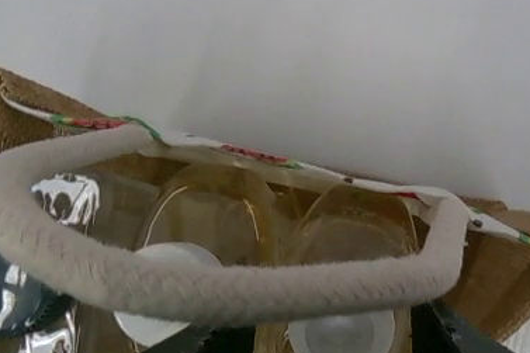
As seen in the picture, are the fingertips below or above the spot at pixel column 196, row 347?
above
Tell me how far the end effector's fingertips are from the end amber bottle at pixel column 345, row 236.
36 millimeters
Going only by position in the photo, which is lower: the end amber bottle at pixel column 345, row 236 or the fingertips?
the fingertips
